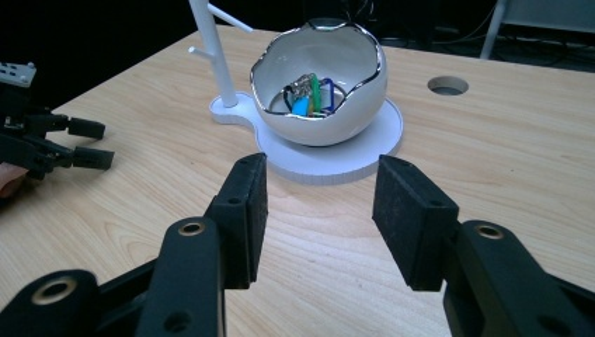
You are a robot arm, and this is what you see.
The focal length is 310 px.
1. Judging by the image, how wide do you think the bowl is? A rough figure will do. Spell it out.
Five inches
